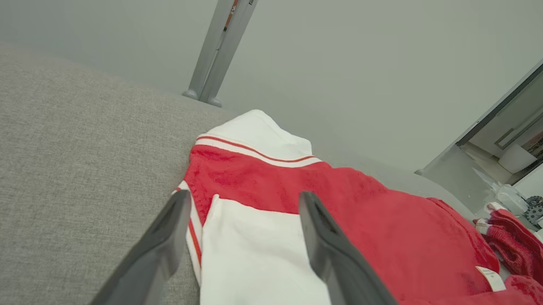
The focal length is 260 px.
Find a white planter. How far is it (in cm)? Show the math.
Pixel: (515, 159)
Edge pixels: (509, 171), (525, 149)
Span in pixels = sqrt((525 - 509)^2 + (171 - 149)^2) = 27 px
Physical span: about 33.8 cm
Distance = focal length * physical span / span in pixels = 260 * 33.8 / 27 = 325.5 cm
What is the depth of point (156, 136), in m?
0.249
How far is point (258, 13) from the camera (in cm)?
57.5
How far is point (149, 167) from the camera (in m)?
0.214
